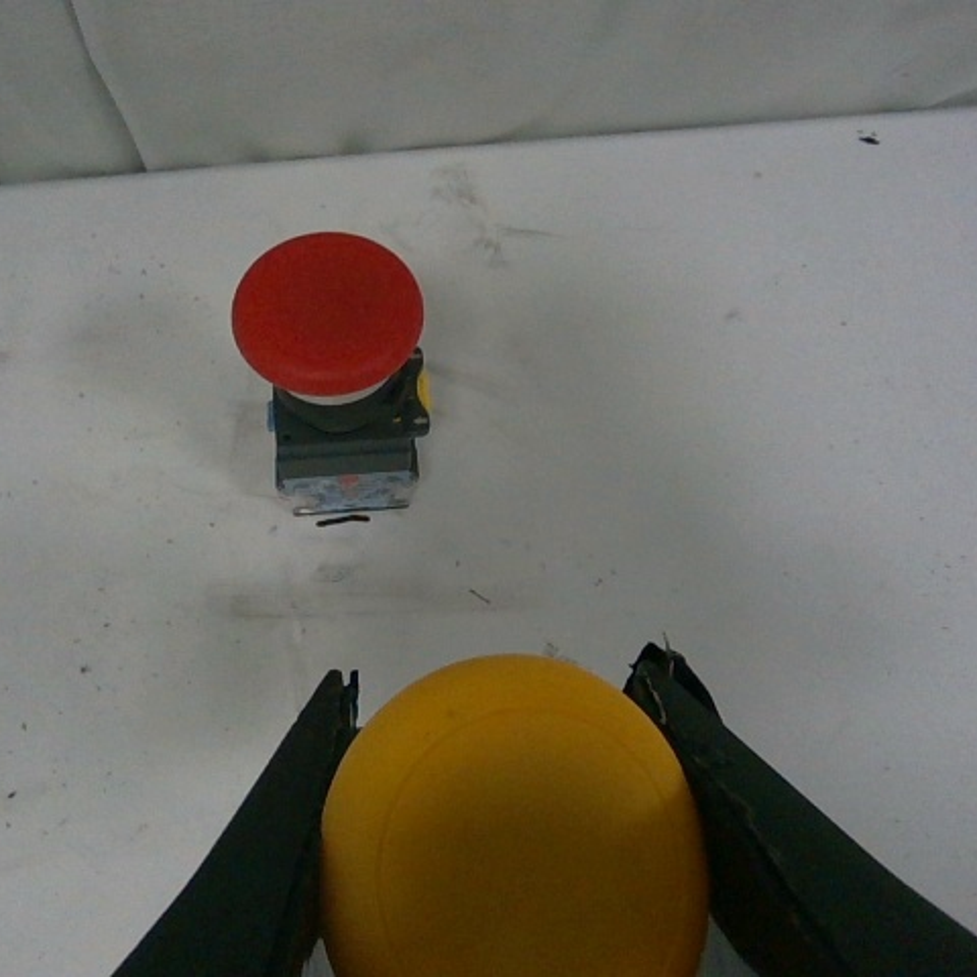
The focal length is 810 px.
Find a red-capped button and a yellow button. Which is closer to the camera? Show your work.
Red-capped button: at (324, 304), depth ≈ 15.5 cm
Yellow button: at (509, 819), depth ≈ 7.0 cm
Depths: 7.0 < 15.5
Closer: yellow button
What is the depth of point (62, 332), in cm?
24.3
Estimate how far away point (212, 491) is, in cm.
22.3
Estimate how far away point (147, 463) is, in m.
0.227
